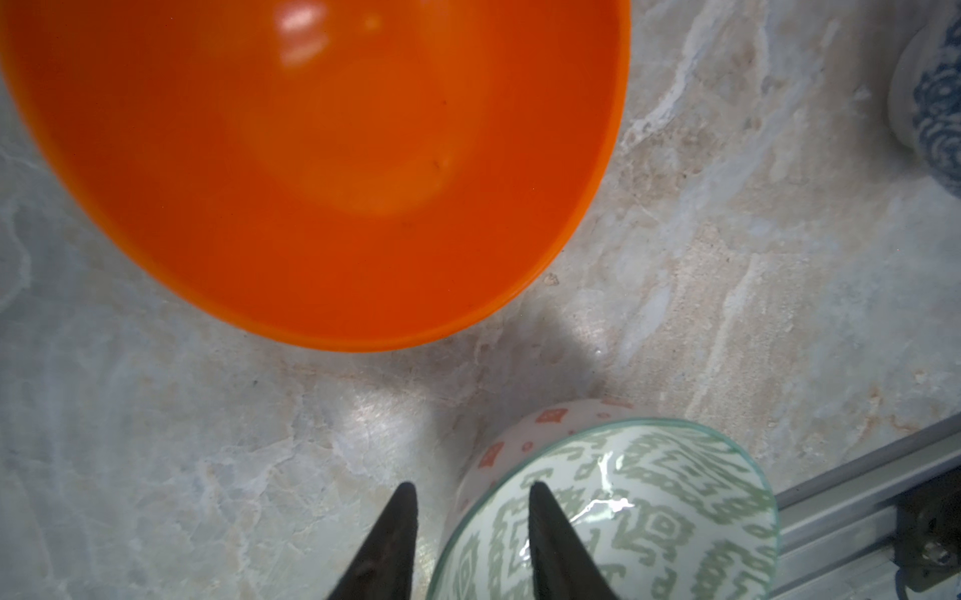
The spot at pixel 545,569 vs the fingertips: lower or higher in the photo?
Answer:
lower
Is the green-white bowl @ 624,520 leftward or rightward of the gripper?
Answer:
right
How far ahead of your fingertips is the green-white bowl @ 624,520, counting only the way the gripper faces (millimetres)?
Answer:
about 31 millimetres
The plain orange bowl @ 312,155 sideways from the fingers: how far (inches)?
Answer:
1.9 inches left
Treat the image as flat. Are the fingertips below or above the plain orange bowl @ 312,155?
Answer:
below
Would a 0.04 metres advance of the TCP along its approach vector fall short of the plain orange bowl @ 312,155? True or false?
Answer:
true
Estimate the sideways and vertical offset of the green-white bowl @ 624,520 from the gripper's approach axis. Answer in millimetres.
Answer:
68 millimetres right, 57 millimetres down
